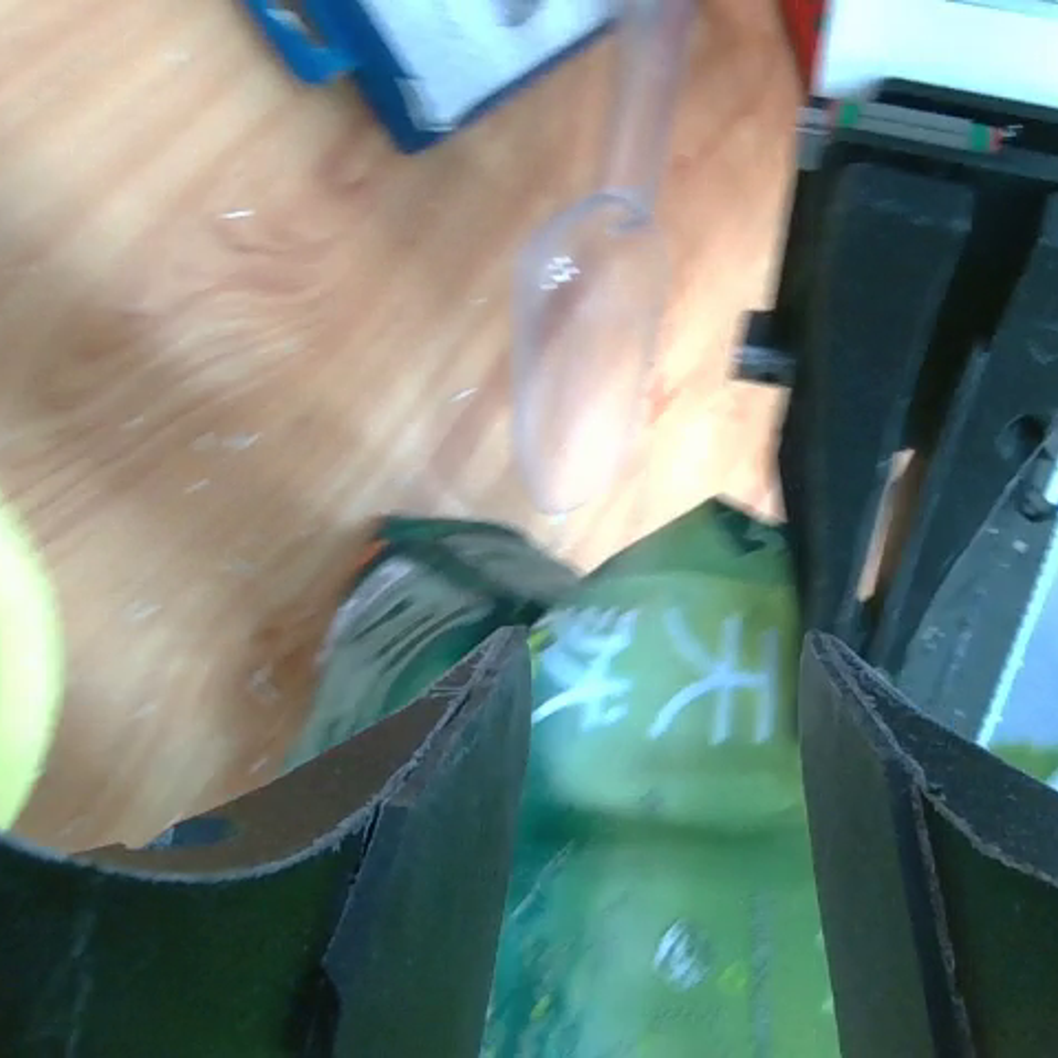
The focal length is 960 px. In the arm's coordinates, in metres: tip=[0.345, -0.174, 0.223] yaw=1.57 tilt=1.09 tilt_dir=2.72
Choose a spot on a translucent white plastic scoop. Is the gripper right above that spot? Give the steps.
Translucent white plastic scoop: pixel (594, 263)
Going straight down, the gripper lands at: (260, 611)
Offset right in the image ≈ 0.131 m
Offset up in the image ≈ 0.147 m
Image right, in the arm's axes = (cos(yaw), sin(yaw)) = (cos(1.57), sin(1.57)) = (0.001, 1.000)
Image up, in the arm's axes = (-sin(yaw), cos(yaw)) = (-1.000, 0.001)
Move = offset right × image right + offset up × image up = 0.131 × (0.001, 1.000) + 0.147 × (-1.000, 0.001) = (-0.147, 0.131) m
Target = tip + move = (0.345, -0.174) + (-0.147, 0.131) = (0.198, -0.043) m
Distance to move = √((-0.147)² + 0.131²) = 0.197 m
Lined up (within 0.02 m)? 0.197 ≥ 0.02, so no
